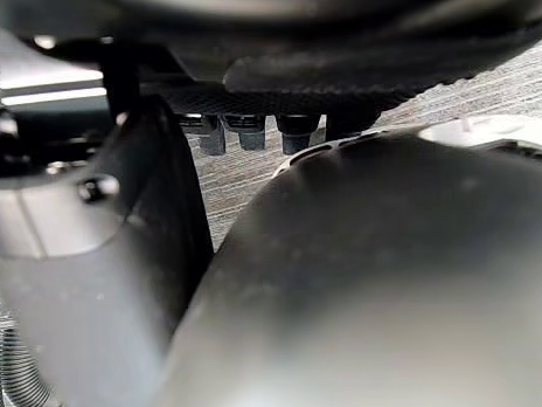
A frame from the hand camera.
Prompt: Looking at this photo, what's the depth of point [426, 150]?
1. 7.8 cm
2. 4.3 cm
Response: 1

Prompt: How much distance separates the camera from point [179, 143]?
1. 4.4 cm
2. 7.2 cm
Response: 2

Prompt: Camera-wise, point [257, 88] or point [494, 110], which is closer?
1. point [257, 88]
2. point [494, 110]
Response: 1

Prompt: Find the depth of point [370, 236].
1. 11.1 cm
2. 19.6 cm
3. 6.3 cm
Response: 3

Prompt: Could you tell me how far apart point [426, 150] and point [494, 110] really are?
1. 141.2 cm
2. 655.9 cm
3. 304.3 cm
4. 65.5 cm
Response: 4

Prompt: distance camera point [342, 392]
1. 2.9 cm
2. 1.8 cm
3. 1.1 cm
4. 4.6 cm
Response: 4

